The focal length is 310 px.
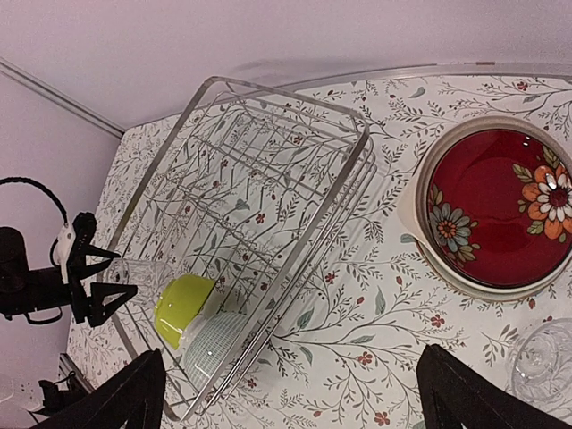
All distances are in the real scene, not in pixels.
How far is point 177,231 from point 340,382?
1.258ft

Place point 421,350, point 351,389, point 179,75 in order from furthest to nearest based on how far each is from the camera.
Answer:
point 179,75, point 351,389, point 421,350

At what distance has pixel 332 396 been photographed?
31.2 centimetres

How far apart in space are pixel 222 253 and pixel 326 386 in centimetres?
25.0

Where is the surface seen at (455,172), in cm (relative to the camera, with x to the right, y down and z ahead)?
(16.8, -4.1, 27.3)

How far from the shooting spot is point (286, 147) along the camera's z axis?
18.25 inches

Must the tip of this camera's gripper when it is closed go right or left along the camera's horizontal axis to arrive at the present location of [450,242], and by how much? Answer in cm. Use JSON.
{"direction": "right", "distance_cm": 15.2}

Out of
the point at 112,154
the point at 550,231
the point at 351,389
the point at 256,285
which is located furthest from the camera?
the point at 112,154

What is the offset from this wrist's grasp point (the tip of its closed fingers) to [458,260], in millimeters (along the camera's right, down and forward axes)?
(156, -8, 155)

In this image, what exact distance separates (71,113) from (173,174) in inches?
18.80

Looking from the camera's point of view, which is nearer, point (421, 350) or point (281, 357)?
point (421, 350)

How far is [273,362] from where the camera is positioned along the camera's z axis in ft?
1.193

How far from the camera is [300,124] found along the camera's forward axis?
1.518 feet

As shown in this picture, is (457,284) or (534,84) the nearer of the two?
(457,284)

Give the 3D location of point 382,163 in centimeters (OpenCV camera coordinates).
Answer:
(12.2, -6.4, 37.4)

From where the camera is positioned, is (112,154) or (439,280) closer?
(439,280)

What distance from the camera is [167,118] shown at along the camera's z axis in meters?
0.700

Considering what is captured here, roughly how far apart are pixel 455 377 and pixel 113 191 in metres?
0.862

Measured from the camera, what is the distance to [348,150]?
15.97 inches

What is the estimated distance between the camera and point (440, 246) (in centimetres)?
25.8

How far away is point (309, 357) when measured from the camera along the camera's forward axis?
0.343m

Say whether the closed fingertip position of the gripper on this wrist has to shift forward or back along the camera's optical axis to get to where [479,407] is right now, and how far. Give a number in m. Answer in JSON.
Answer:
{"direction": "back", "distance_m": 0.038}

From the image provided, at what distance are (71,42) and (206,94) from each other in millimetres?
332

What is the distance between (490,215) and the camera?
0.250m

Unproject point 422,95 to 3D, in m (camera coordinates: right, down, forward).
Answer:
(0.186, -0.162, 0.372)

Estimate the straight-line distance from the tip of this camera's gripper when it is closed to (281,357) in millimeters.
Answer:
300

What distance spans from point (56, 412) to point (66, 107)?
816mm
